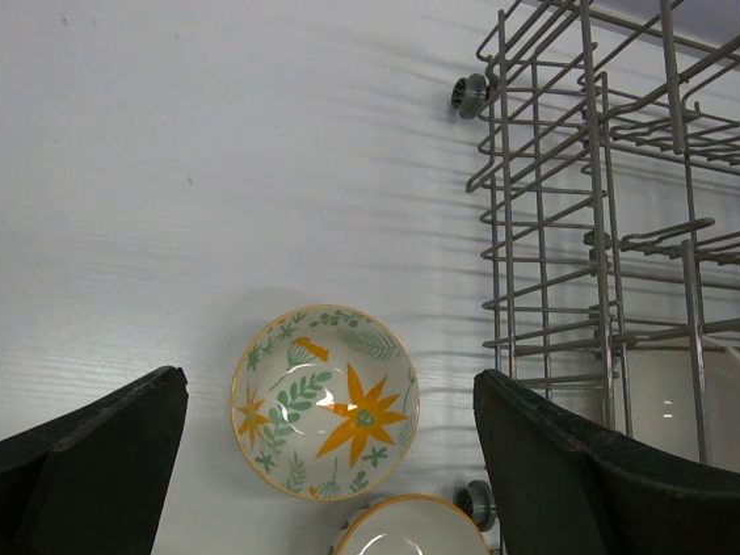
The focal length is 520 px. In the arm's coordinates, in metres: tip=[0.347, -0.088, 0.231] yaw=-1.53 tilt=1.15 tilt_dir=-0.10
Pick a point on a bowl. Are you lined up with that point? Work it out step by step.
Bowl: at (326, 383)
Where the gripper would land, going straight down: (255, 415)
Gap right in the image ≈ 0.051 m
Gap up in the image ≈ 0.024 m
Image right, in the arm's axes = (cos(yaw), sin(yaw)) = (cos(-1.53), sin(-1.53)) = (0.041, -0.999)
Image up, in the arm's axes = (-sin(yaw), cos(yaw)) = (0.999, 0.041)
Move = gap right × image right + gap up × image up = 0.051 × (0.041, -0.999) + 0.024 × (0.999, 0.041) = (0.026, -0.050) m
Goal = tip + move = (0.347, -0.088) + (0.026, -0.050) = (0.373, -0.138) m
Length of the move = √(0.026² + (-0.050)²) = 0.056 m
Lined up (within 0.02 m)? 0.056 ≥ 0.02, so no
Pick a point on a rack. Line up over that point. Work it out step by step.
Rack: at (562, 118)
Where the gripper would land, going straight down: (255, 415)
Gap right in the image ≈ 0.248 m
Gap up in the image ≈ 0.251 m
Image right, in the arm's axes = (cos(yaw), sin(yaw)) = (cos(-1.53), sin(-1.53)) = (0.041, -0.999)
Image up, in the arm's axes = (-sin(yaw), cos(yaw)) = (0.999, 0.041)
Move = gap right × image right + gap up × image up = 0.248 × (0.041, -0.999) + 0.251 × (0.999, 0.041) = (0.261, -0.237) m
Goal = tip + move = (0.347, -0.088) + (0.261, -0.237) = (0.608, -0.325) m
Length of the move = √(0.261² + (-0.237)²) = 0.353 m
Lined up before the move (within 0.02 m)? 0.353 ≥ 0.02, so no
